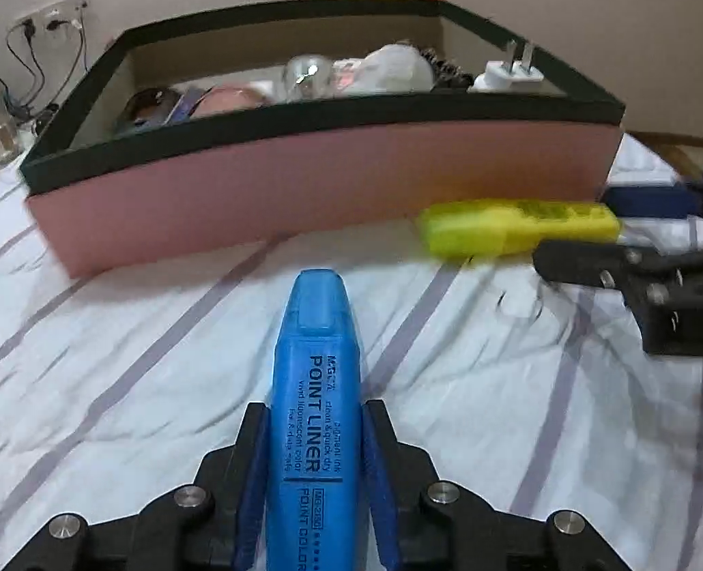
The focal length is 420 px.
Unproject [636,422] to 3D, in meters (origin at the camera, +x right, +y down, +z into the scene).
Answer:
(0.101, 0.046, 0.117)

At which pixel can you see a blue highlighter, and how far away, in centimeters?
(313,425), 10.1 centimeters

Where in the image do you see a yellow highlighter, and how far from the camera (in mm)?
(518, 228), 163 mm

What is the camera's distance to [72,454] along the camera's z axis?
0.104m

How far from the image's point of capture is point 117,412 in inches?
4.57

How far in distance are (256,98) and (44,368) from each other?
147 mm

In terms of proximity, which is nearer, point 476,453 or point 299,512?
point 299,512

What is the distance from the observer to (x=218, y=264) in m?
0.163

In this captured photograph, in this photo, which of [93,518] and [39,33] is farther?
[39,33]

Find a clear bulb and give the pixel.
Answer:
[308, 76]

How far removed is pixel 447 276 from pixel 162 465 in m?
0.121

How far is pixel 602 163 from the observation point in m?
0.190

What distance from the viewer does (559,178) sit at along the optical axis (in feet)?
0.628

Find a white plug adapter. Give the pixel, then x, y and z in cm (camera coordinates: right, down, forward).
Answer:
(514,74), at (8.0, -10.1, 17.4)

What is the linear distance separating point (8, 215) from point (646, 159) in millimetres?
431

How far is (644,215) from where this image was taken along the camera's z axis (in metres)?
0.177

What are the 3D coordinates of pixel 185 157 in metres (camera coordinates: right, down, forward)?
(-0.059, -0.047, 0.139)

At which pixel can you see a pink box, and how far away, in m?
(321,187), 0.164 m

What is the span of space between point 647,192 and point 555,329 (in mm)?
101

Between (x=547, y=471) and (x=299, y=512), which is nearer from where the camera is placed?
(x=299, y=512)

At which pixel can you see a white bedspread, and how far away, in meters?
(47, 377), 0.122 meters

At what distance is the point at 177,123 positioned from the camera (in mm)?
131

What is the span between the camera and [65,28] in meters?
0.809
